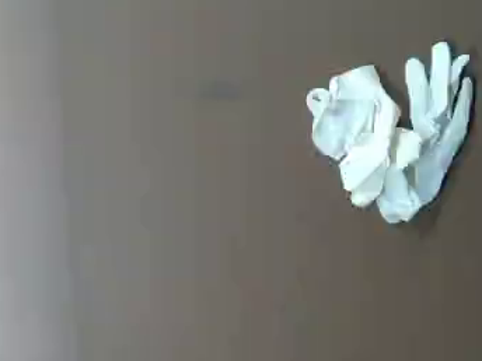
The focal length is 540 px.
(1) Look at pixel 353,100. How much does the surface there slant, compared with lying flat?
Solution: 6°.
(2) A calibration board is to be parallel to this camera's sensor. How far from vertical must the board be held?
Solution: 86°.
